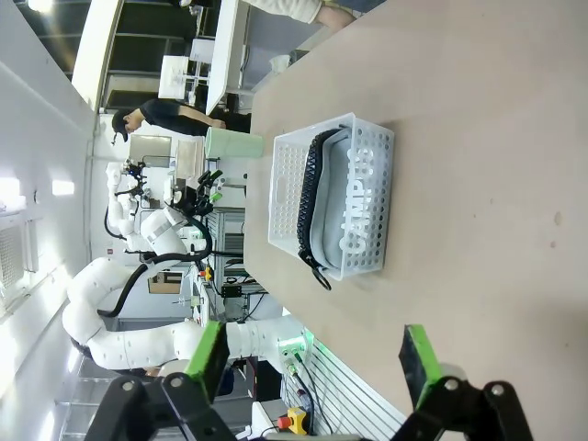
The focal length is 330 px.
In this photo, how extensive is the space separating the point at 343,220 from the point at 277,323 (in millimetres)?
638

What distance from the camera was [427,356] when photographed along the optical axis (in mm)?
107

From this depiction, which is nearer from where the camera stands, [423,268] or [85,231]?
[423,268]

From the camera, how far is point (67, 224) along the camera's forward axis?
3797 mm

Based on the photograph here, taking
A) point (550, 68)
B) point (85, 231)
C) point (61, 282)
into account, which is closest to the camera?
point (550, 68)

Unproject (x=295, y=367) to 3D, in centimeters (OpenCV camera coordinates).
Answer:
(0.3, 42.6, 94.8)

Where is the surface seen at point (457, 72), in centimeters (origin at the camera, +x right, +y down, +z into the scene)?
(18.5, -17.6, 31.7)

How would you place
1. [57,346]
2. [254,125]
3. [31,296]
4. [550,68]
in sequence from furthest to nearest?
[57,346] > [31,296] > [254,125] > [550,68]

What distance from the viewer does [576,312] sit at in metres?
0.20

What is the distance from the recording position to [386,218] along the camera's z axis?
0.44m

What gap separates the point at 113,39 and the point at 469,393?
7.00 m

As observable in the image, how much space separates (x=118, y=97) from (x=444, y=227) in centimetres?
655.5

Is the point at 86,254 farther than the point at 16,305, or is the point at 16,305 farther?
the point at 86,254

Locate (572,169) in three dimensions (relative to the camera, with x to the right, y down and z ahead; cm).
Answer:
(23.3, -4.8, 20.5)

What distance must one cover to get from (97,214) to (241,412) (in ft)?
13.16

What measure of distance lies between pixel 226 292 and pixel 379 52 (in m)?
2.07

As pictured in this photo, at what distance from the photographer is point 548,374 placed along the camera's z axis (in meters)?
0.21

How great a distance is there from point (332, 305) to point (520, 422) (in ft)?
1.70

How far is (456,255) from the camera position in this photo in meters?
0.33

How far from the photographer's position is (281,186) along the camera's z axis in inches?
26.37

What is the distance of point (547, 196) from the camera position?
0.759 feet

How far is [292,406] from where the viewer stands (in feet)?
3.43

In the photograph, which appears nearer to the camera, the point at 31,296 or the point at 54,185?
the point at 31,296
